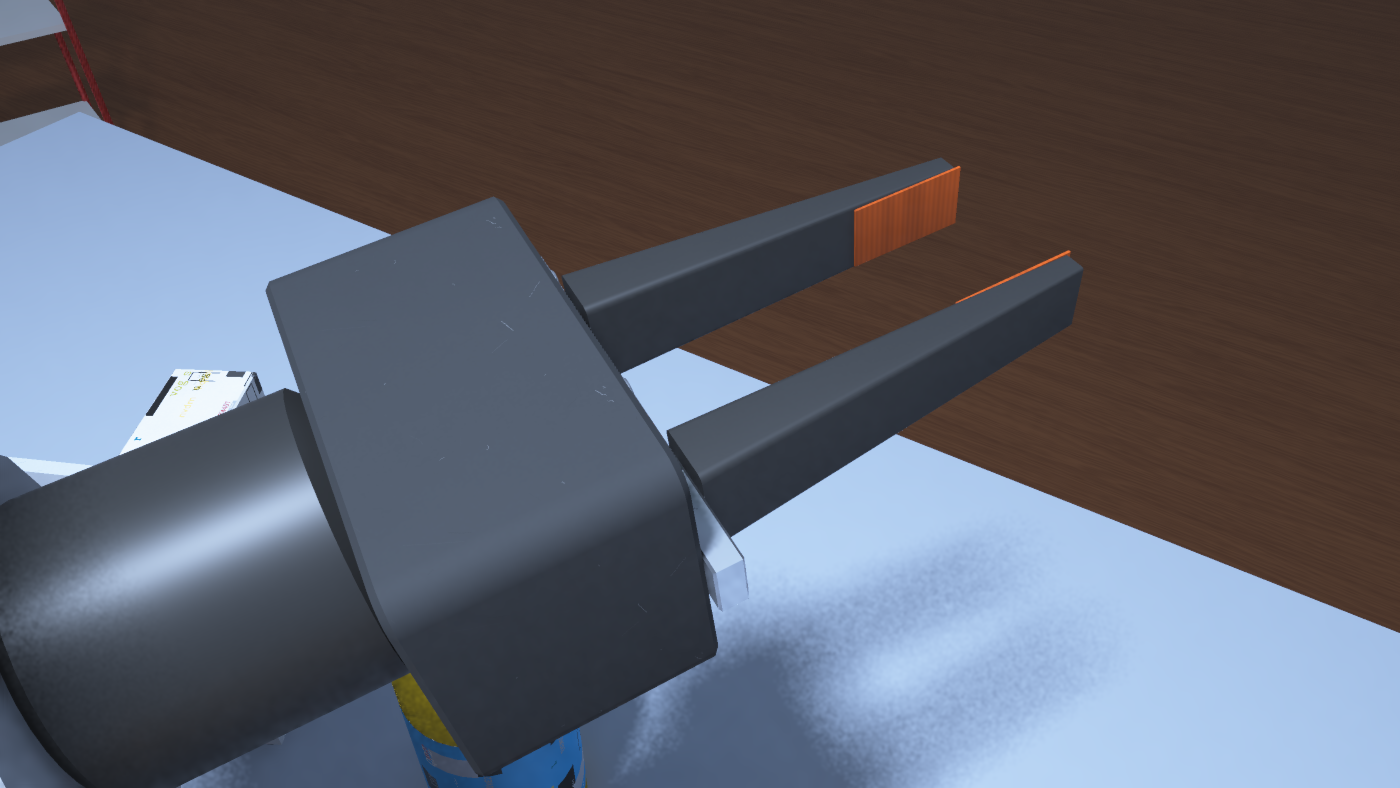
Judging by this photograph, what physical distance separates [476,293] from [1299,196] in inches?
89.56

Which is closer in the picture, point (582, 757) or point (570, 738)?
point (570, 738)

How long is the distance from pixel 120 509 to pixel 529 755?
26.8 centimetres

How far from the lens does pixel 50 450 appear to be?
647 millimetres

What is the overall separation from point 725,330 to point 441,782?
1.351m

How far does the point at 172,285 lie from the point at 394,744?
0.451m

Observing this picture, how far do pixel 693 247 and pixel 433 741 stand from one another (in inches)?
9.91

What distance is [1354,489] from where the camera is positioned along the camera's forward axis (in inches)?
57.69

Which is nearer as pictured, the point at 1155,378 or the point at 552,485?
the point at 552,485

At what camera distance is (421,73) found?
8.026ft

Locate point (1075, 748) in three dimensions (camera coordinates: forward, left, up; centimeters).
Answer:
(50.0, -18.3, -17.3)

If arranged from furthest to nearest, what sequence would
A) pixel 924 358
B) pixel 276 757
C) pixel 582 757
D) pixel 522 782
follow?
pixel 276 757
pixel 582 757
pixel 522 782
pixel 924 358

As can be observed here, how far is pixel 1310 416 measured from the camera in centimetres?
157.8

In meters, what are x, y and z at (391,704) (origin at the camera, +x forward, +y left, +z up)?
(0.516, 0.155, -0.156)

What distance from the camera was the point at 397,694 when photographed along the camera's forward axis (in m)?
0.381

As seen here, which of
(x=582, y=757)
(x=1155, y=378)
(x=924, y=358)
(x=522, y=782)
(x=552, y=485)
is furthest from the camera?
(x=1155, y=378)

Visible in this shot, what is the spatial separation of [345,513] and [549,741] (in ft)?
0.193

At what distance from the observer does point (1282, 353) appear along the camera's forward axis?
1690 mm

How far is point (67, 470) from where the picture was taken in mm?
470

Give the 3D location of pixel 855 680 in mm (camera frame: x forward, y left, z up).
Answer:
(528, -80, -147)

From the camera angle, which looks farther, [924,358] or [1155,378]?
[1155,378]

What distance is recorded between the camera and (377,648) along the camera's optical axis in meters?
0.170

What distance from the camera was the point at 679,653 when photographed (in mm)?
185
